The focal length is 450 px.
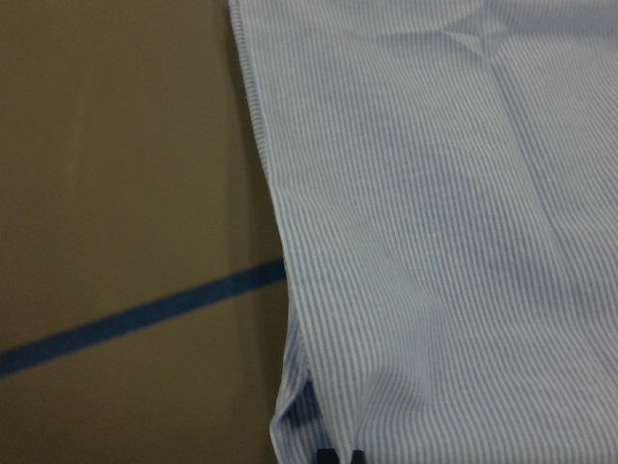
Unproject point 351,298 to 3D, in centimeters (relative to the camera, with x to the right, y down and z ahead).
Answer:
(1.6, 2.4, 17.3)

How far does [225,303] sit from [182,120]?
101 millimetres

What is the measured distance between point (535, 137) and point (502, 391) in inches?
5.46

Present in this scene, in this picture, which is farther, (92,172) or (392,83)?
(392,83)

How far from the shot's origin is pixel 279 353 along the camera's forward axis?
194mm

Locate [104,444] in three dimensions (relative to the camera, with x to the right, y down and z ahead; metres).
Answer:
(-0.081, 0.083, 0.178)

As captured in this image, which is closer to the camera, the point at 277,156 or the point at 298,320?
the point at 298,320

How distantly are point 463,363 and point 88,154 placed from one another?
204mm

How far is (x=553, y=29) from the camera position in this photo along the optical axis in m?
0.28

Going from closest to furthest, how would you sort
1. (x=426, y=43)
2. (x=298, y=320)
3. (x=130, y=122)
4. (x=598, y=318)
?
(x=298, y=320), (x=598, y=318), (x=130, y=122), (x=426, y=43)

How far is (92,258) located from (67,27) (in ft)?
0.47

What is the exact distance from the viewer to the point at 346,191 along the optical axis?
0.709 feet

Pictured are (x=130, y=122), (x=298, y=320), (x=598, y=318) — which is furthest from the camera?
(x=130, y=122)

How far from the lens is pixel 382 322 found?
0.17 meters

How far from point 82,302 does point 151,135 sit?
8.9 centimetres

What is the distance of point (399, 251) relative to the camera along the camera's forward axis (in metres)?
0.21

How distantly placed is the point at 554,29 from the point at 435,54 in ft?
0.27

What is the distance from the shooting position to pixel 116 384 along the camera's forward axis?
0.611 feet

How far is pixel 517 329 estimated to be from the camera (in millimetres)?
206

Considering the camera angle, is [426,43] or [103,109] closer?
[103,109]

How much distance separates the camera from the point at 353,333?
16.5 centimetres

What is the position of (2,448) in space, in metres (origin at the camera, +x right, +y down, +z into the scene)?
(-0.121, 0.084, 0.176)

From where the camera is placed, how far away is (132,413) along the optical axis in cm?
18.3
